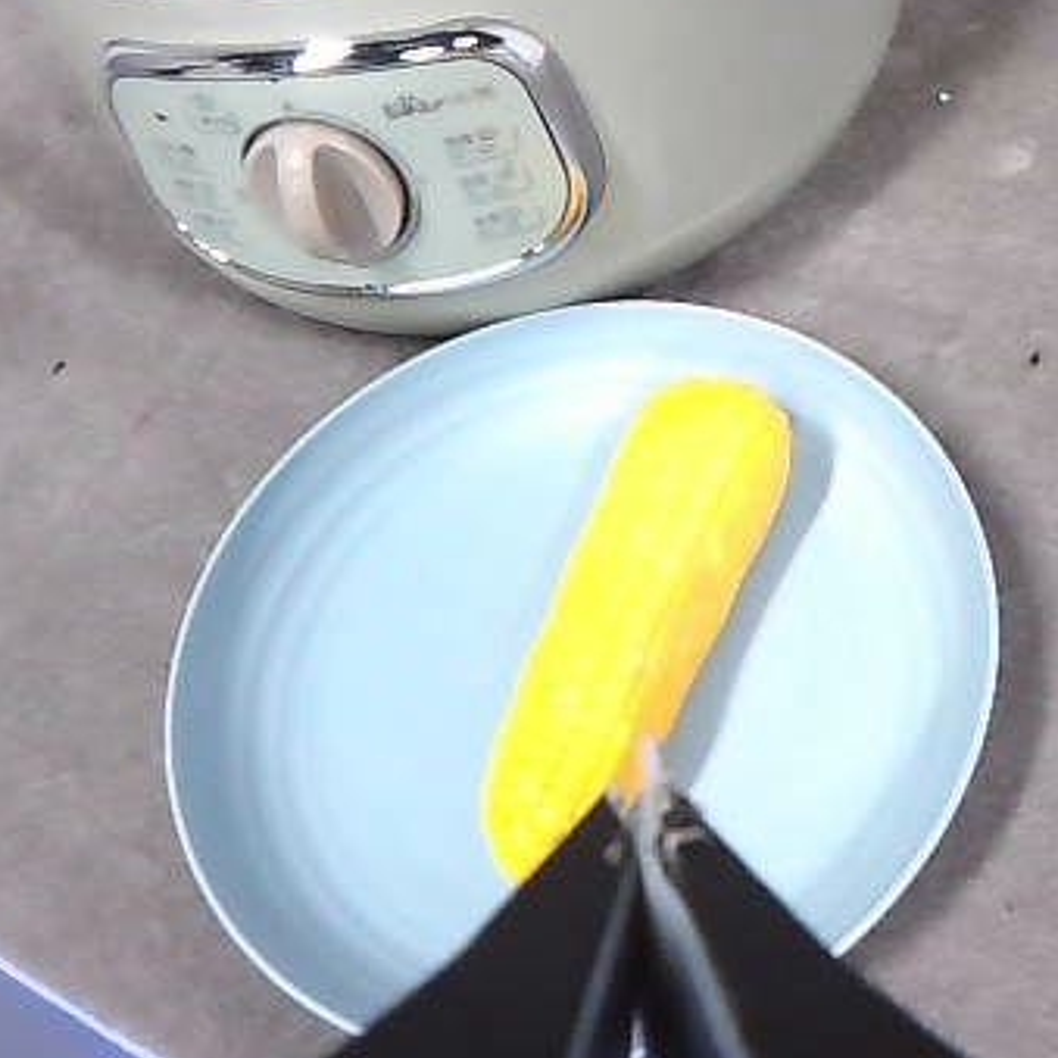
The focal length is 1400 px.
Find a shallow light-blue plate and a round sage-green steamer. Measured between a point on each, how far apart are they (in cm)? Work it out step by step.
Shallow light-blue plate: at (869, 750), depth: about 32.0 cm
Round sage-green steamer: at (650, 63), depth: about 33.3 cm
Difference in the image plane: about 16.8 cm
Depth difference = 33.3 - 32.0 = 1.3 cm
Distance = sqrt(difference in the image plane^2 + depth difference^2) = sqrt(16.8^2 + 1.3^2) = 16.9 cm
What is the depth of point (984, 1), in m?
0.446
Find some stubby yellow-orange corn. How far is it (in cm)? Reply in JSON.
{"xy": [641, 622], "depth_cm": 31.3}
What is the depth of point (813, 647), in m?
0.338
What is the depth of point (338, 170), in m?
0.329
